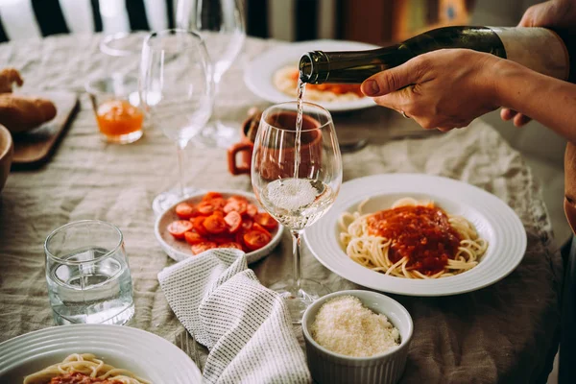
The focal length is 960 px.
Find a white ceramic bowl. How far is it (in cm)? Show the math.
Location: (184, 248)
Opposite edges: (154, 228), (282, 229)
Size in the image = √((282 − 154)² + (229 − 228)²) = 128 px
Actual size ≈ 14.6 cm
Depth = focal length × actual size ÷ size in the image = 960 × 14.6 ÷ 128 = 109.5 cm
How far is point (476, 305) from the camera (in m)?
1.03
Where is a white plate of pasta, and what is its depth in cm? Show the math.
Location: (418, 235)
Opposite edges: (306, 229), (525, 241)
Size in the image = √((525 − 306)² + (241 − 229)²) = 219 px
Actual size ≈ 25.2 cm
Depth = focal length × actual size ÷ size in the image = 960 × 25.2 ÷ 219 = 110.5 cm
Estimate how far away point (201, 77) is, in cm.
115.2
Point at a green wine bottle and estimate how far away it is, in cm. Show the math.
Location: (476, 38)
Opposite edges: (300, 63), (563, 42)
Size in the image = √((563 − 300)² + (63 − 42)²) = 264 px
Actual size ≈ 29.6 cm
Depth = focal length × actual size ÷ size in the image = 960 × 29.6 ÷ 264 = 107.6 cm
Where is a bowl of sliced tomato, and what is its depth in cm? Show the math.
Location: (217, 226)
Opposite edges: (155, 226), (281, 226)
Size in the image = 281 − 155 = 126 px
Actual size ≈ 14.6 cm
Depth = focal length × actual size ÷ size in the image = 960 × 14.6 ÷ 126 = 111.2 cm
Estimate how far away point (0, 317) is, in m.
1.01
